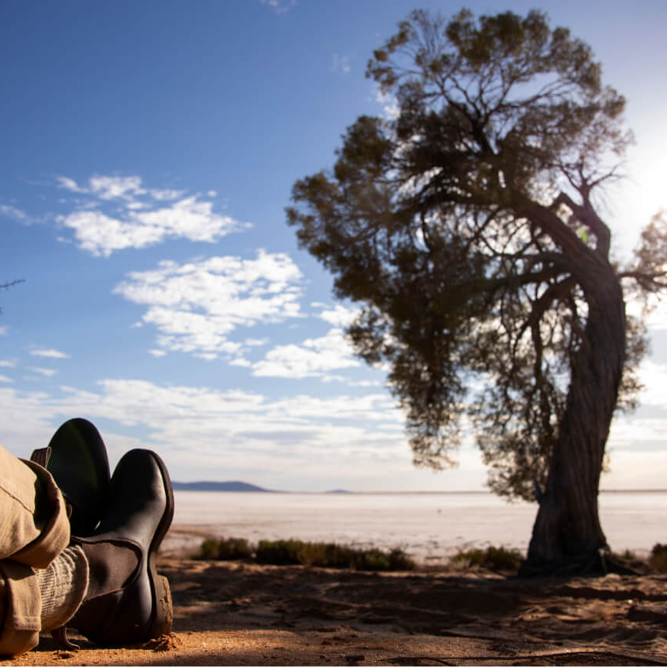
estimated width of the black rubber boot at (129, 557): 13.1 cm
